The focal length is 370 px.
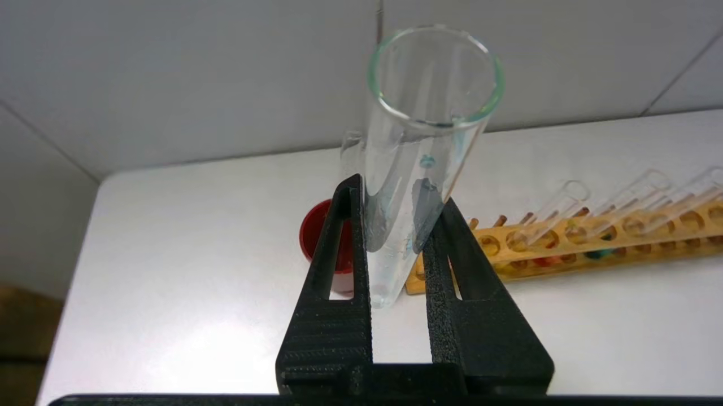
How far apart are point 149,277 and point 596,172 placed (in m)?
0.58

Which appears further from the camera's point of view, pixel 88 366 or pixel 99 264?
pixel 99 264

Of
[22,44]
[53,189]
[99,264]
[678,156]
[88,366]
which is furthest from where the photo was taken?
[53,189]

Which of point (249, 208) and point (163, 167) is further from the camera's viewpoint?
point (163, 167)

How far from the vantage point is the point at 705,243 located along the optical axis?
1.376 ft

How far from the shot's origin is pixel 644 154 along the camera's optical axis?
0.49 metres

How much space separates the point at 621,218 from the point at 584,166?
156 millimetres

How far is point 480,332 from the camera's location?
0.07 metres

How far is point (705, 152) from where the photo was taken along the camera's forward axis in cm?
49.3

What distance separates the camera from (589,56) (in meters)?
0.43

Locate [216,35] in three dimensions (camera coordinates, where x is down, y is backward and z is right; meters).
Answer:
(-0.159, -0.350, -0.137)

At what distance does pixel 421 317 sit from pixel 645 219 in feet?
0.80

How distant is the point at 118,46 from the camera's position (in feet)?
1.13

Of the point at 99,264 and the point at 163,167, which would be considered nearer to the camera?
the point at 99,264

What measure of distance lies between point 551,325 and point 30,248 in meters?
0.86

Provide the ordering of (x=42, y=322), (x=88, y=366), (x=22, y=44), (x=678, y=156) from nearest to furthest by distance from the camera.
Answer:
(x=22, y=44), (x=88, y=366), (x=678, y=156), (x=42, y=322)

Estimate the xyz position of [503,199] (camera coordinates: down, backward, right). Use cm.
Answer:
(-0.1, -46.8, 18.7)

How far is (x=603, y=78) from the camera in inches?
18.13

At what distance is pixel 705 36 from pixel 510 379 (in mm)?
561

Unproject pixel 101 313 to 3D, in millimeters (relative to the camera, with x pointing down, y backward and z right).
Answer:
(130, -415, -294)

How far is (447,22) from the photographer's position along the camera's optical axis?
0.37 m

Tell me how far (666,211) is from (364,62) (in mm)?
347

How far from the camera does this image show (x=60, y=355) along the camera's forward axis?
39.5 cm
